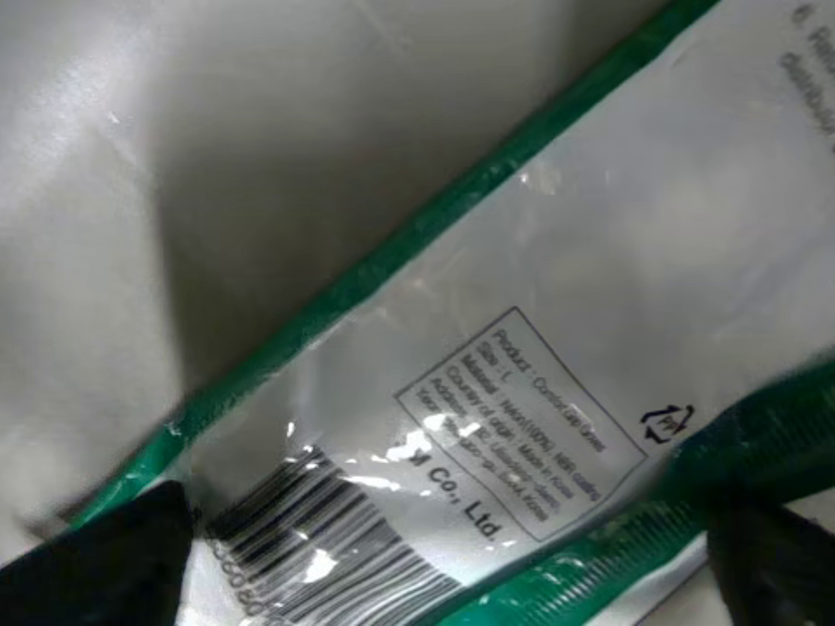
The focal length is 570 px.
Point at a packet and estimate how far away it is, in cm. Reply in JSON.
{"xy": [729, 216], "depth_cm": 7.0}
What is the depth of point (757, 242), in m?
0.071
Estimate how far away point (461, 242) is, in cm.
7.4
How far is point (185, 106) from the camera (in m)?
0.074
